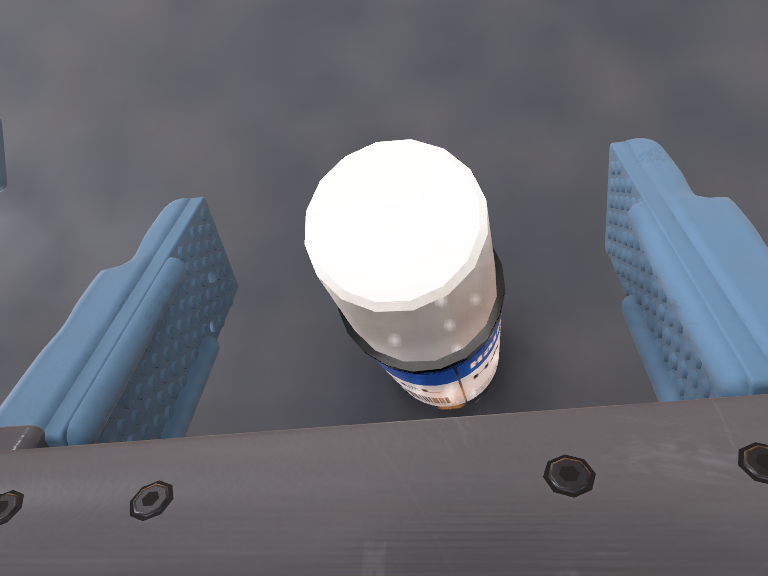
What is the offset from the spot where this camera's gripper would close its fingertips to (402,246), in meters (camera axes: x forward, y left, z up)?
(-0.037, 0.002, -0.009)

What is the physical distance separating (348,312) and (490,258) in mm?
31

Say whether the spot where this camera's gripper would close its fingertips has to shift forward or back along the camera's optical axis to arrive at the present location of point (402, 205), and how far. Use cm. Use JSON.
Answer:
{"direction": "back", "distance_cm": 3.4}

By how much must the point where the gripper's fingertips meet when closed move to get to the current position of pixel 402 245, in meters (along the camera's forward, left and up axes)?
(-0.037, 0.002, -0.009)

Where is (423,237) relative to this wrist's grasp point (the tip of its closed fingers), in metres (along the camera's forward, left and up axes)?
(-0.037, -0.002, -0.007)

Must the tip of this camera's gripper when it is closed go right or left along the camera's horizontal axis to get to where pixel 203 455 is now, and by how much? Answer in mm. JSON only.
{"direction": "left", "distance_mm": 26}

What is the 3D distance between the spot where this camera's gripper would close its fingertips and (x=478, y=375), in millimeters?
67

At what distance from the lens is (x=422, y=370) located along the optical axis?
0.154 meters

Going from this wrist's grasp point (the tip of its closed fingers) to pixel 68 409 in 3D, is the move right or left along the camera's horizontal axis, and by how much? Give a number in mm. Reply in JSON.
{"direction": "left", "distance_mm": 54}

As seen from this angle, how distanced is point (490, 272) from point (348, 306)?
0.109 feet

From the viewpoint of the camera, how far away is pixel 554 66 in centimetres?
28.5

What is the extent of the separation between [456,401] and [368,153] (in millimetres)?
129

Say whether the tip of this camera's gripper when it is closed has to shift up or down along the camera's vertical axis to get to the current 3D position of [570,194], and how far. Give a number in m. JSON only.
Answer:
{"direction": "up", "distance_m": 0.024}

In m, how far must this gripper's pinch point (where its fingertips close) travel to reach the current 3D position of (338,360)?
0.122

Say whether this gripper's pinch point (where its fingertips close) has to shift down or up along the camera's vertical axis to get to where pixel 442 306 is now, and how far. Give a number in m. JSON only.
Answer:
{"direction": "down", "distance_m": 0.020}

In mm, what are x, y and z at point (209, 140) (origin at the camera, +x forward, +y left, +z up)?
(304, 86, 73)

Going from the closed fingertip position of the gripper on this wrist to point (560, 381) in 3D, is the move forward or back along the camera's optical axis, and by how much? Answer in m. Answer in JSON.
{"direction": "forward", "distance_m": 0.092}

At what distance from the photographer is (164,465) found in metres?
0.069

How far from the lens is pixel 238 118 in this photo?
1.002 ft

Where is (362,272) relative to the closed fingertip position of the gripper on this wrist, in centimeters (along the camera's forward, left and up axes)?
(-3.7, 1.0, -1.4)
